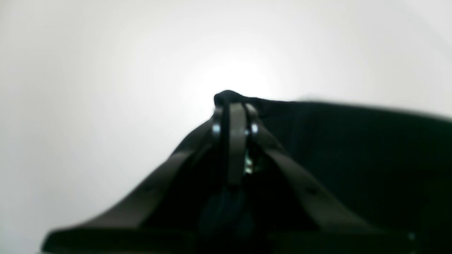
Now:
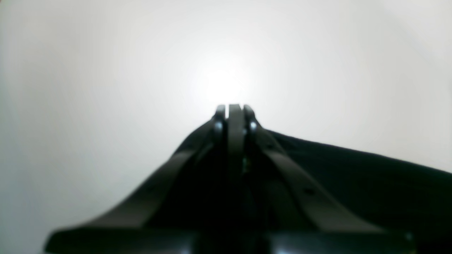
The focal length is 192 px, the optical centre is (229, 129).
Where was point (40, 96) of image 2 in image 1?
out of view
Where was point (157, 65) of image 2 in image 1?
hidden
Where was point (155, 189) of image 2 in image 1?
on the gripper
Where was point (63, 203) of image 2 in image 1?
out of view
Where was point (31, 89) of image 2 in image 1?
out of view
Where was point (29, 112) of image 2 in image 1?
out of view
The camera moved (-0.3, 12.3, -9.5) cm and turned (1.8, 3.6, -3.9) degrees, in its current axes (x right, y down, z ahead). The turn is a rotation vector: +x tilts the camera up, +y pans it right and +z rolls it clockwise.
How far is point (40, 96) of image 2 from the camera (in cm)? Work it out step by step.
Same point in image 1: out of view, so can't triangulate
Depth by eye ~ 19.2 cm
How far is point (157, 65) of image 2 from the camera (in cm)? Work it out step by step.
Same point in image 1: hidden, so can't triangulate
Depth by eye ~ 20.8 cm
